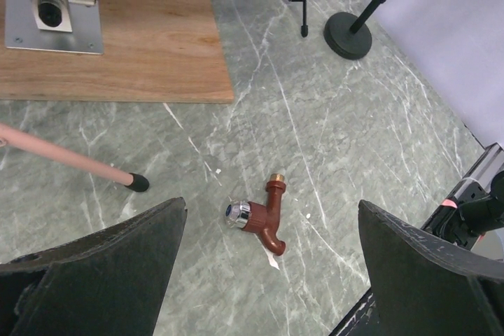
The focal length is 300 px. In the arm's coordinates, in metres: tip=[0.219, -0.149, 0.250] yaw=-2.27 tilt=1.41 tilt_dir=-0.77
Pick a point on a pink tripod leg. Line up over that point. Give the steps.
Pink tripod leg: pixel (3, 136)
Going straight down, the gripper lands at: (193, 279)
Offset right in the image ~ -0.166 m
Offset up in the image ~ 0.067 m
Image right, in the arm's axes = (cos(yaw), sin(yaw)) = (cos(-2.27), sin(-2.27)) = (-0.644, -0.765)
Image up, in the arm's axes = (-sin(yaw), cos(yaw)) = (0.765, -0.644)
Move = offset right * image right + offset up * image up = -0.166 * (-0.644, -0.765) + 0.067 * (0.765, -0.644) = (0.158, 0.084) m
Target = tip + move = (0.219, -0.149) + (0.158, 0.084) = (0.377, -0.065) m
Length of the move = sqrt(0.158**2 + 0.084**2) = 0.179 m
Lined up already (within 0.02 m)? 0.179 >= 0.02, so no
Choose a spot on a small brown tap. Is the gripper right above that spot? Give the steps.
Small brown tap: pixel (255, 217)
Going straight down, the gripper lands at: (193, 279)
Offset right in the image ~ 0.057 m
Offset up in the image ~ 0.070 m
Image right, in the arm's axes = (cos(yaw), sin(yaw)) = (cos(-2.27), sin(-2.27)) = (-0.644, -0.765)
Image up, in the arm's axes = (-sin(yaw), cos(yaw)) = (0.765, -0.644)
Move = offset right * image right + offset up * image up = 0.057 * (-0.644, -0.765) + 0.070 * (0.765, -0.644) = (0.017, -0.089) m
Target = tip + move = (0.219, -0.149) + (0.017, -0.089) = (0.236, -0.238) m
Length of the move = sqrt(0.017**2 + (-0.089)**2) = 0.091 m
Lined up (within 0.02 m)? 0.091 >= 0.02, so no
